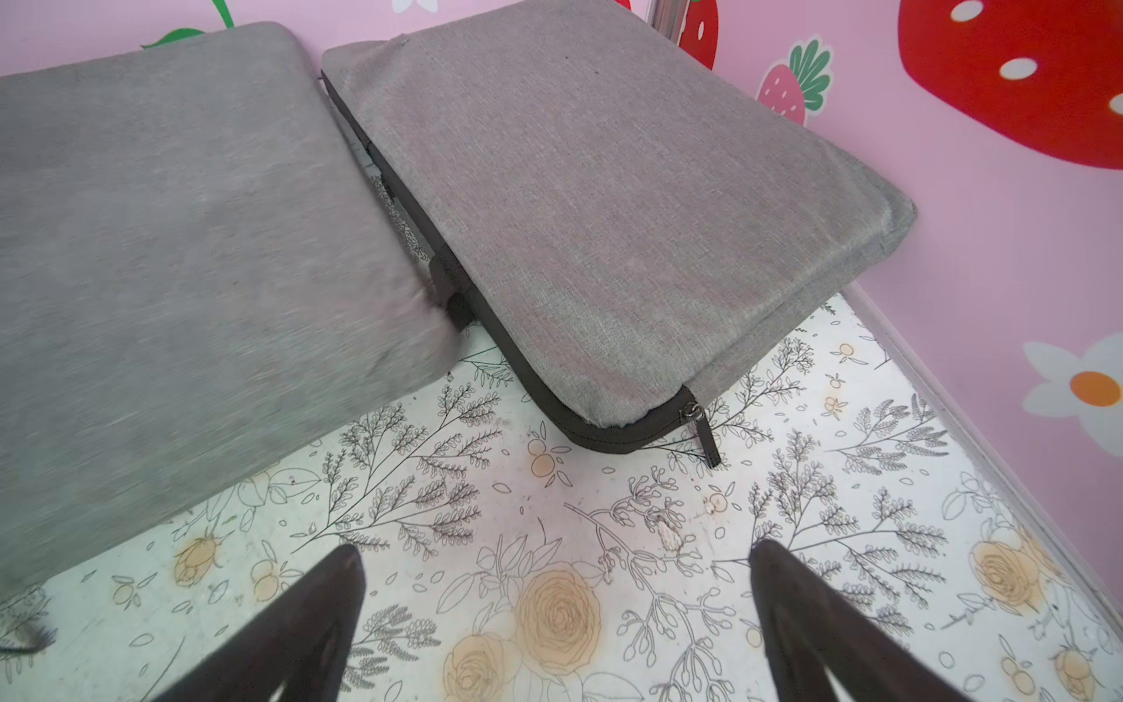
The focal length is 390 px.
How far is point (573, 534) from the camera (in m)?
0.205
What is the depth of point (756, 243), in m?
0.258
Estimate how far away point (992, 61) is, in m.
0.238
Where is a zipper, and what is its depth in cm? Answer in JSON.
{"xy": [692, 413], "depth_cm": 21.2}
